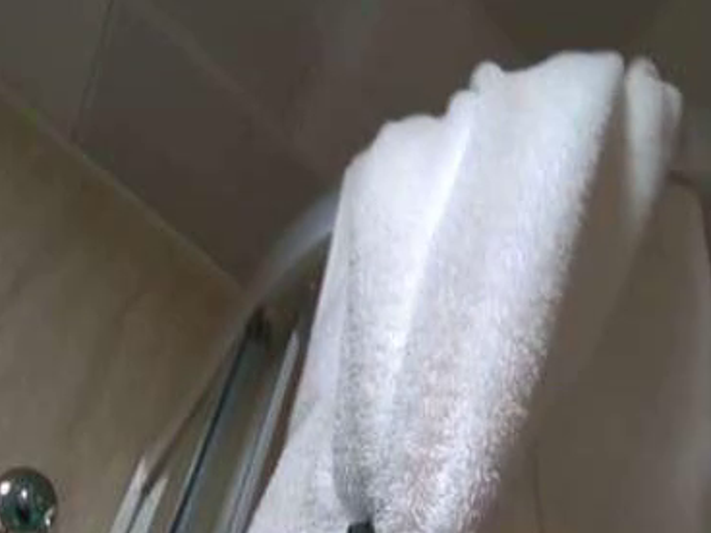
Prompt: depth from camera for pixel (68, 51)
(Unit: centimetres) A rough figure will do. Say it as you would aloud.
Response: one hundred four centimetres

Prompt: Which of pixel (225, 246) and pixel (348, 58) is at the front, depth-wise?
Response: pixel (348, 58)

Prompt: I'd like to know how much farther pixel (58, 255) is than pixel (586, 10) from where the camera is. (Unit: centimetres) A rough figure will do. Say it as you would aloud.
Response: twenty-four centimetres

